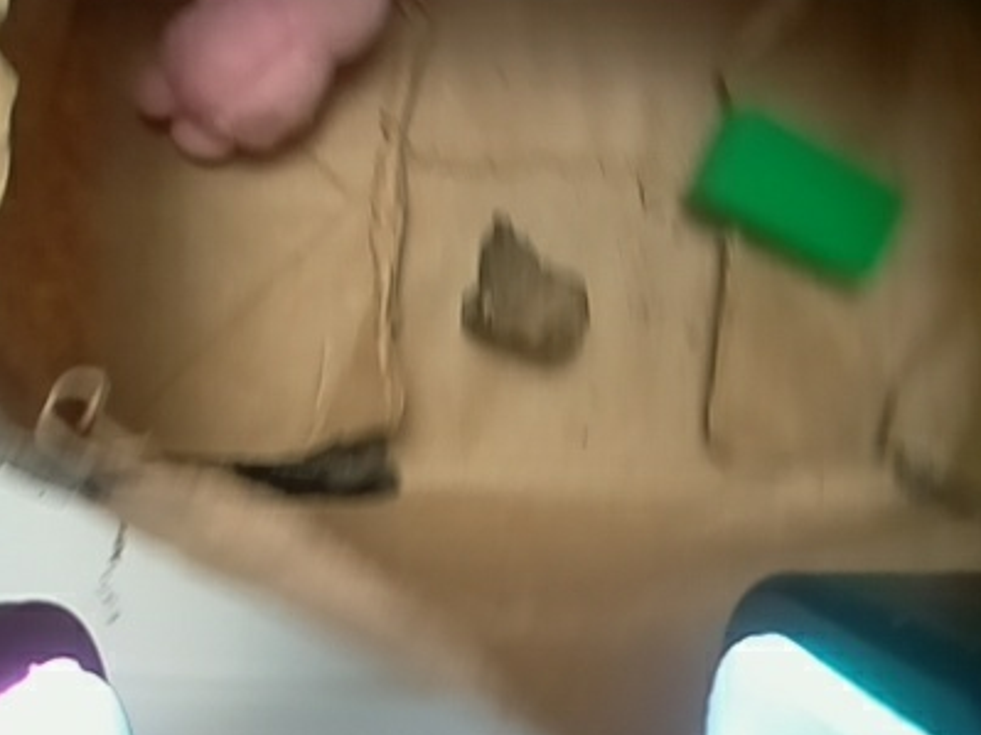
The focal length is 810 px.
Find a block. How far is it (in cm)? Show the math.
Position in the image: (792, 195)
Endpoints: (703, 150), (888, 242)
Apparent size = sqrt((888 - 703)^2 + (242 - 150)^2) = 207 px
Physical size ≈ 6.8 cm
Distance = focal length * physical size / apparent size = 810 * 6.8 / 207 = 26.6 cm
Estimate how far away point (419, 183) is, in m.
0.270
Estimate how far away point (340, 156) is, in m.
0.270
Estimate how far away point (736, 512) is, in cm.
25.6
